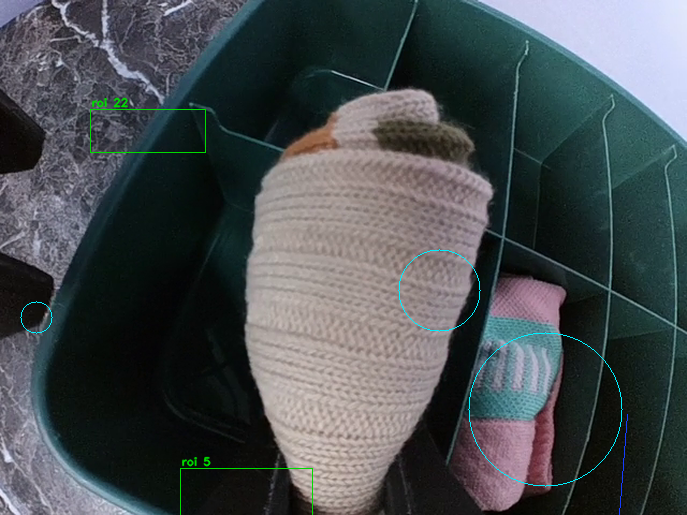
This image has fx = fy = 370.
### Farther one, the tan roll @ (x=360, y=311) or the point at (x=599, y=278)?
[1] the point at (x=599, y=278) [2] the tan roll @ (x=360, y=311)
1

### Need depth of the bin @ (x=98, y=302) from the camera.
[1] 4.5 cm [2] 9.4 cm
2

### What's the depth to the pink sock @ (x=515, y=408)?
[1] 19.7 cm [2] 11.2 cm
2

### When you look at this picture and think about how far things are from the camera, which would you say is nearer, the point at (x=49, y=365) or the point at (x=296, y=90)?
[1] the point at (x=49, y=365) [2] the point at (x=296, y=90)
1

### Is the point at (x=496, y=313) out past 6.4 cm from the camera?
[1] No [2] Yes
2

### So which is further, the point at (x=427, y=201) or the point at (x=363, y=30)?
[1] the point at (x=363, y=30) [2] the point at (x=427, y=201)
1

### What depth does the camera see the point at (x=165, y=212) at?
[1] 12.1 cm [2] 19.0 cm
1

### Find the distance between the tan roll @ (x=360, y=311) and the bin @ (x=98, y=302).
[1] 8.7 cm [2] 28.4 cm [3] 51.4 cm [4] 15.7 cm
1

